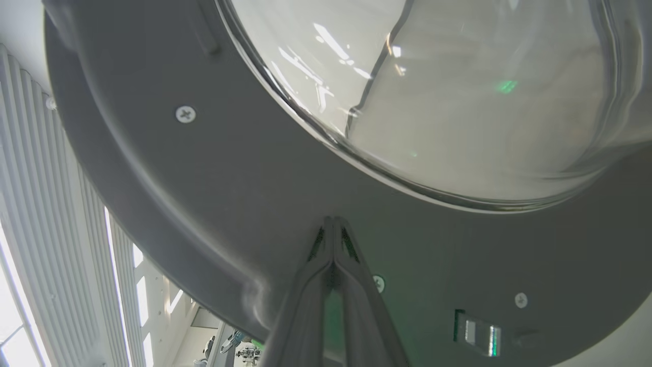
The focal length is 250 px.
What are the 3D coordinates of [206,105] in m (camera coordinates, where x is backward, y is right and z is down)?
(-0.090, -0.042, -0.029)

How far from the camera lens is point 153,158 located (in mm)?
88

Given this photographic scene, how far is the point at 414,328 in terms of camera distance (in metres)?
0.094

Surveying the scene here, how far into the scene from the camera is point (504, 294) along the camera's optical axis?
0.102 metres

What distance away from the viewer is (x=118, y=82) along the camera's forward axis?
0.285 ft

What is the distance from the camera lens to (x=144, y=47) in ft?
0.280

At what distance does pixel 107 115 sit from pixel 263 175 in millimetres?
59

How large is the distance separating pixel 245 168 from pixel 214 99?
30 mm

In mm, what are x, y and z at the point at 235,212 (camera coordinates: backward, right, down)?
(-89, -31, 10)

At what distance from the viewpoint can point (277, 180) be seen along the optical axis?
0.090 m

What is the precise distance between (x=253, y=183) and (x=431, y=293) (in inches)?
3.07

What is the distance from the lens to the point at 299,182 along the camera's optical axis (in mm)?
92

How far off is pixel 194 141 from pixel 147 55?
0.113ft

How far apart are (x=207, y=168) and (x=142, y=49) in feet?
0.156

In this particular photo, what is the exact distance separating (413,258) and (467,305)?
30 millimetres

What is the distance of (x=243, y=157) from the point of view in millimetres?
88

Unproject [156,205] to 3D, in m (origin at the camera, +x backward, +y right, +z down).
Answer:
(-0.088, -0.059, 0.007)

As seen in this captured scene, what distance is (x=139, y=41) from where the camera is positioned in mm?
85
